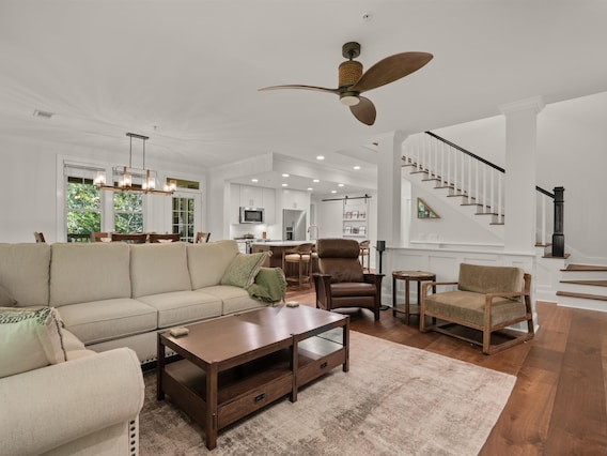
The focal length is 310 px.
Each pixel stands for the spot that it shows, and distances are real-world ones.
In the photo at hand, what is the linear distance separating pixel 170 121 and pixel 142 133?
961 millimetres

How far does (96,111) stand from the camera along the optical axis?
4316 mm

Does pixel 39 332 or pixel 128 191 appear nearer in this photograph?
pixel 39 332

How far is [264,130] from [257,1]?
2.91 meters

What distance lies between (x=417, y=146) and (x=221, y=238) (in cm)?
503

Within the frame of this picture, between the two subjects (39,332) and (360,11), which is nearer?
(39,332)

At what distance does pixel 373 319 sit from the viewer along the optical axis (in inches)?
162

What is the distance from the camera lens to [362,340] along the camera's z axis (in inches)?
130

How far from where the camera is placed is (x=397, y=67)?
2.11 m

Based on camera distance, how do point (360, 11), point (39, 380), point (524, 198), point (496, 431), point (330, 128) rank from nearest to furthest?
point (39, 380), point (496, 431), point (360, 11), point (524, 198), point (330, 128)

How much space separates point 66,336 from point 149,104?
10.1ft

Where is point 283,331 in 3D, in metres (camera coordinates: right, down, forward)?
(-0.14, 0.75, 2.27)

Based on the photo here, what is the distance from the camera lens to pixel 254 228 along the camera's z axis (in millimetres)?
8855

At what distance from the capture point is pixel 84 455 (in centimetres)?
117

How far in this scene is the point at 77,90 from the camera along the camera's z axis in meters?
3.64

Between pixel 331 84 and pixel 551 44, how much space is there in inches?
75.9

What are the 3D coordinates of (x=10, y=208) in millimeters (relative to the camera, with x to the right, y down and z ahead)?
(-5110, -344, 5543)

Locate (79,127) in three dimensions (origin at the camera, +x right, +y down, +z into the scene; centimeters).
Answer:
(-355, -159, 503)

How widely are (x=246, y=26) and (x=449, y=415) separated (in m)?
3.10

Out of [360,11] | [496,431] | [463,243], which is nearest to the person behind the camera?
[496,431]

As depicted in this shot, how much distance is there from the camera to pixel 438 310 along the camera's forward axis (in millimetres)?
3404

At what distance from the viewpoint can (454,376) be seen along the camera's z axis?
252 cm

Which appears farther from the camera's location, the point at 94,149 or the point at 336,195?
the point at 336,195
